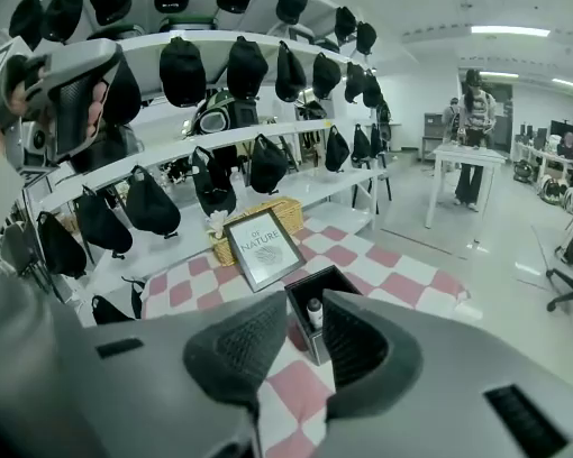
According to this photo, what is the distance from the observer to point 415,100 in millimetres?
2647

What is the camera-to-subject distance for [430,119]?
2.601 m

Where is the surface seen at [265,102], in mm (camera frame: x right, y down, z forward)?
(-503, -2712, 3080)

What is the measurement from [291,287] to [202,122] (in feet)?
2.927

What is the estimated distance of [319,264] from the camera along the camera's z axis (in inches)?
16.85

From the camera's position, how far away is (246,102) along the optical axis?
0.758 meters

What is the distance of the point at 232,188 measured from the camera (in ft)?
2.121

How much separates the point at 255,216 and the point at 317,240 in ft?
0.660

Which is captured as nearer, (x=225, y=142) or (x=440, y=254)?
(x=225, y=142)

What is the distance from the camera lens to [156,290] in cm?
43.4

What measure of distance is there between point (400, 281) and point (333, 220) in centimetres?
124.9

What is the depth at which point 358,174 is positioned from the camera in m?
1.146

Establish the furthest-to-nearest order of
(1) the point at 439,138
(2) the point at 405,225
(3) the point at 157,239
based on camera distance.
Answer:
1. (1) the point at 439,138
2. (2) the point at 405,225
3. (3) the point at 157,239

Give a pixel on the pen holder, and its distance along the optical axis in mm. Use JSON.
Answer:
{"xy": [306, 280], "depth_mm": 245}

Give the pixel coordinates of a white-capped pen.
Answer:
(312, 311)

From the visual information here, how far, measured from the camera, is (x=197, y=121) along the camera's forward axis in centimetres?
74.0

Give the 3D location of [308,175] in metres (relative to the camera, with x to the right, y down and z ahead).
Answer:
(0.177, -0.437, 1.330)

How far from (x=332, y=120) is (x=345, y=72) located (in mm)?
411
